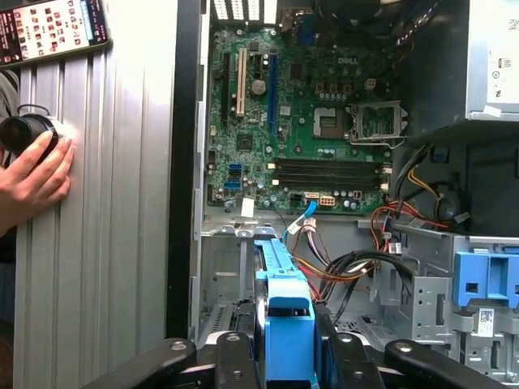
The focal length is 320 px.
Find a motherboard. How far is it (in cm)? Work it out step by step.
Position in the image: (305, 113)
Opposite edges: (301, 210), (310, 32)
Span in the image = sqrt((310 - 301)^2 + (210 - 32)^2) = 178 px
Physical span: about 23.7 cm
Depth = focal length * physical span / span in the image = 320 * 23.7 / 178 = 42.6 cm
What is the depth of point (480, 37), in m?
0.284
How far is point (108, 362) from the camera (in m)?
0.448
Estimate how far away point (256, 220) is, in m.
0.433
